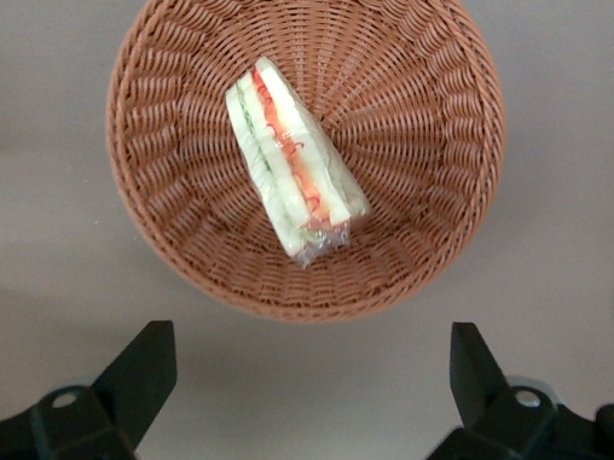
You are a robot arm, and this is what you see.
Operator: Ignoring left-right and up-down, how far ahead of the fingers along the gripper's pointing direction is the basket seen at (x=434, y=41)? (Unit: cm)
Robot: 20.4 centimeters
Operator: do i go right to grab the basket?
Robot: Yes
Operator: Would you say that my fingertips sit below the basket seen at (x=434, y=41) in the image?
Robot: Yes
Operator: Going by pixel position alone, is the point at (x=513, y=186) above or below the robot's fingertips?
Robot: Above
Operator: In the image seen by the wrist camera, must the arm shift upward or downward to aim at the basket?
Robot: Up
